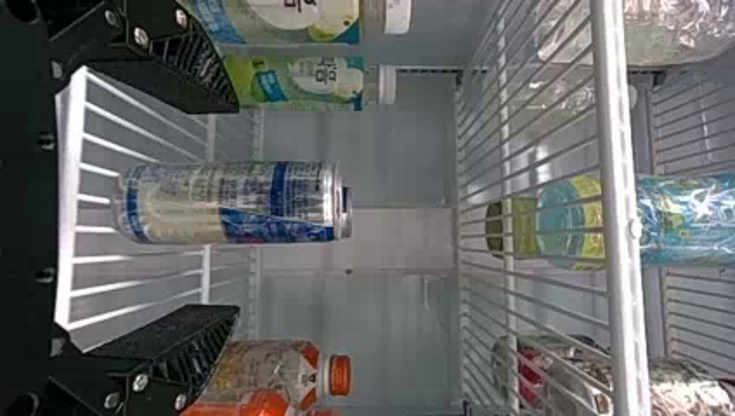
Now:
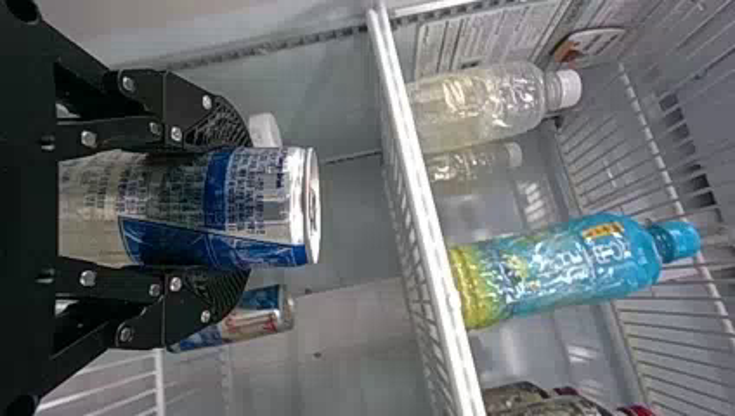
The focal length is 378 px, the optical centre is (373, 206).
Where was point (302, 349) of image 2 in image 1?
[333, 263]
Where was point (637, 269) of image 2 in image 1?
out of view
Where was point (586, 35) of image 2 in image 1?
out of view
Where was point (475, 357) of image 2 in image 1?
[508, 304]
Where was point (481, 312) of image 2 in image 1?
hidden
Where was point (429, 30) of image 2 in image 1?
out of view
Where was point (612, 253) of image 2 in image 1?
out of view
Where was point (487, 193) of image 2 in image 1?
[558, 141]
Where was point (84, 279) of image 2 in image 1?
on the gripper
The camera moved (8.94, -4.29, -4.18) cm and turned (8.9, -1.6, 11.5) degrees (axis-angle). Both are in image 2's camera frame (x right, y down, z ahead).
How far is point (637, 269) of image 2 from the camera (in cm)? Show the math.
Same point in image 1: out of view, so can't triangulate
Depth by eye ≈ 26.9 cm
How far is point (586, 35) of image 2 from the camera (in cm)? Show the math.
Same point in image 1: out of view, so can't triangulate
Depth by eye ≈ 39.1 cm
